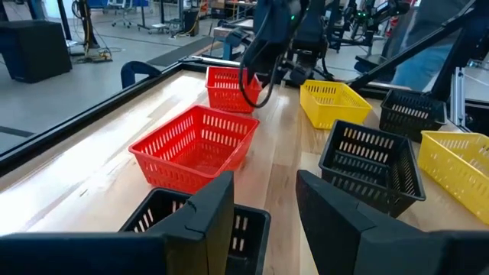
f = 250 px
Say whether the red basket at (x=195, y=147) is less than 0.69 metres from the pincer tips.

yes

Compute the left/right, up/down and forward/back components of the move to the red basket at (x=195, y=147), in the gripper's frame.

left 0.092 metres, down 0.093 metres, forward 0.274 metres

